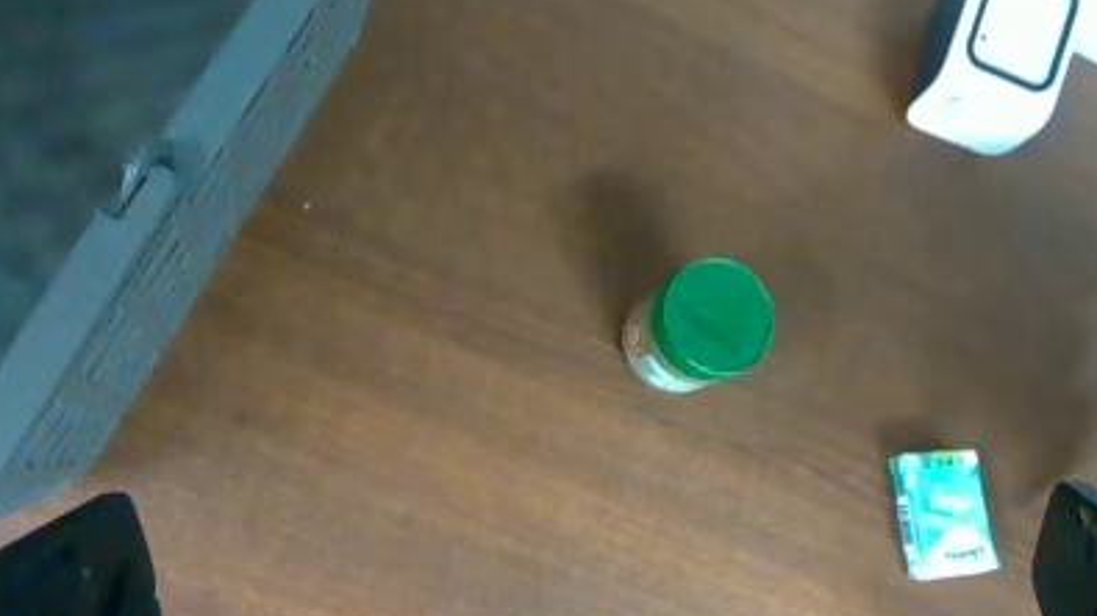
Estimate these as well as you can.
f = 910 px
Q1. Tell me the width of the jar in the real world.
A1. 6.2 centimeters.

Q2. Before I go further, how long is the jar?
A2. 9.6 centimeters.

Q3. The teal packet and the jar: which is further from the camera?
A3. The teal packet.

